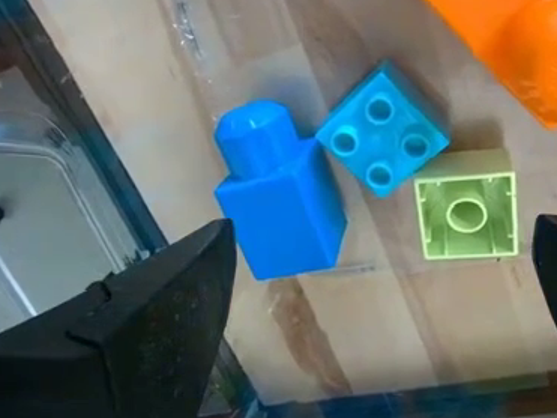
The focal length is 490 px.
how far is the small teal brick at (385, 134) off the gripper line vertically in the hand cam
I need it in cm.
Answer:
up 0.8 cm
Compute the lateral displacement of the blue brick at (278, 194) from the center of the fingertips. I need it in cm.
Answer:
left 3.5 cm
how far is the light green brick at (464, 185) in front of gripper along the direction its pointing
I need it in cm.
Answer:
5.4 cm
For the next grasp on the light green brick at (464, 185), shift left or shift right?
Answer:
right
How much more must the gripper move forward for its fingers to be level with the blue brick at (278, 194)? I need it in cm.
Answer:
5.3 cm
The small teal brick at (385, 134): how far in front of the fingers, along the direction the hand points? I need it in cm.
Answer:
5.7 cm
